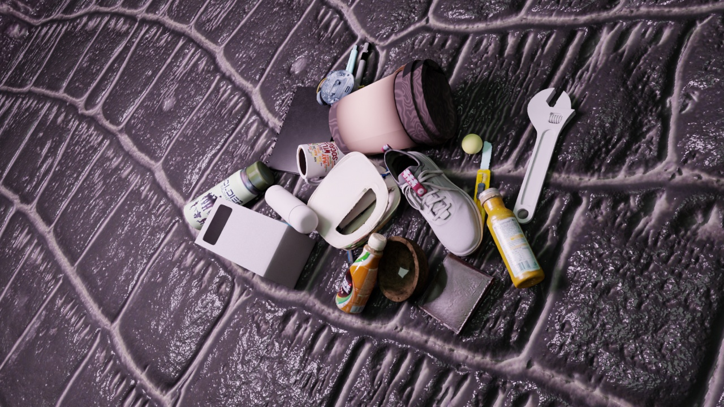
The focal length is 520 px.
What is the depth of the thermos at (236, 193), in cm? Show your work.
Edges: (187, 223), (270, 169)
Physical size across the line of sight ~ 24.1 cm
Size in the image = sqrt((270 - 187)**2 + (223 - 169)**2) = 99 px
Distance = focal length * physical size / size in the image = 520 * 24.1 / 99 = 126.6 cm
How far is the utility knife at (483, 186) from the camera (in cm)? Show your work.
Edges: (492, 146), (481, 222)
Physical size across the line of sight ~ 14.9 cm
Size in the image = sqrt((492 - 481)**2 + (222 - 146)**2) = 77 px
Distance = focal length * physical size / size in the image = 520 * 14.9 / 77 = 100.6 cm
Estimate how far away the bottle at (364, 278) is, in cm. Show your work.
Edges: (379, 233), (345, 312)
Physical size across the line of sight ~ 16.4 cm
Size in the image = sqrt((379 - 345)**2 + (312 - 233)**2) = 86 px
Distance = focal length * physical size / size in the image = 520 * 16.4 / 86 = 99.2 cm
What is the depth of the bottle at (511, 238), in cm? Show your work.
Edges: (484, 190), (532, 286)
Physical size across the line of sight ~ 19.1 cm
Size in the image = sqrt((532 - 484)**2 + (286 - 190)**2) = 107 px
Distance = focal length * physical size / size in the image = 520 * 19.1 / 107 = 92.8 cm
